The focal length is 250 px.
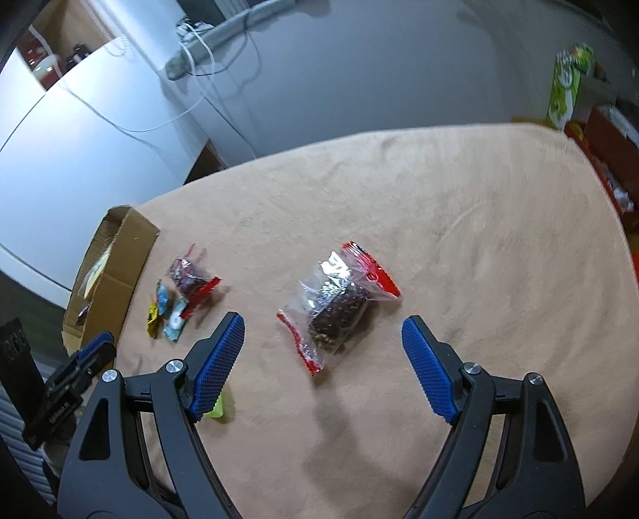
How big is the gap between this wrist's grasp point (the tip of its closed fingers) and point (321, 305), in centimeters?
2.5

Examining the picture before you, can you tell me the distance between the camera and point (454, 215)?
173 mm

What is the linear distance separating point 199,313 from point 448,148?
11.61 inches

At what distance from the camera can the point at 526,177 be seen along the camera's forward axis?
0.523 feet

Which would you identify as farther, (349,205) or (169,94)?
(169,94)

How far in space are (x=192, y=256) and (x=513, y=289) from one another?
310mm

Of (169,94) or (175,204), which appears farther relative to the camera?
(169,94)

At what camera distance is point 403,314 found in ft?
0.51

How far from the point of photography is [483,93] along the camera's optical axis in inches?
17.49

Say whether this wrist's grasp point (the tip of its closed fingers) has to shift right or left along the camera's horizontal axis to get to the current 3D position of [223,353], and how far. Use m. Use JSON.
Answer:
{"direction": "left", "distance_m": 0.040}

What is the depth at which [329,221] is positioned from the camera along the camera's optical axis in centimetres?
21.2

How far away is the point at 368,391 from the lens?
0.14 meters

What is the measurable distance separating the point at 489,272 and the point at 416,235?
0.06 metres

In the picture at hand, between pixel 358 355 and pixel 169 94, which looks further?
pixel 169 94

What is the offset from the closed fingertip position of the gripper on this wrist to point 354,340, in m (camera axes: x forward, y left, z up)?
(0.030, -0.021, -0.023)

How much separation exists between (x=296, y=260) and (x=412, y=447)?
0.552 ft

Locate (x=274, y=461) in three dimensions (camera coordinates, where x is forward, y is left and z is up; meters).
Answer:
(0.130, 0.034, -0.153)

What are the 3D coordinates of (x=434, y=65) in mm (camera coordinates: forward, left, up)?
(419, -273, 454)

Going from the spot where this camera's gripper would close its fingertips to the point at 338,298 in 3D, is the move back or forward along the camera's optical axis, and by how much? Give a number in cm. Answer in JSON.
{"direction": "forward", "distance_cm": 2.2}

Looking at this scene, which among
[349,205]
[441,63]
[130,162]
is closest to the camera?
[349,205]

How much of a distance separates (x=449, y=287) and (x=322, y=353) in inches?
3.86

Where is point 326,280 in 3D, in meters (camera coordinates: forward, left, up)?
(0.163, -0.003, -0.018)

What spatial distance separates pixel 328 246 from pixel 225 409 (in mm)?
164

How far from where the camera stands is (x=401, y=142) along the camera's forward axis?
22.6 cm

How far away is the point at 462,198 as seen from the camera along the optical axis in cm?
17.6

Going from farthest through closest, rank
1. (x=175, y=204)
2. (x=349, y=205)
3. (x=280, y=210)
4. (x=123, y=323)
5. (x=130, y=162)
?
1. (x=130, y=162)
2. (x=175, y=204)
3. (x=123, y=323)
4. (x=280, y=210)
5. (x=349, y=205)

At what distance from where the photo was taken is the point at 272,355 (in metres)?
0.17
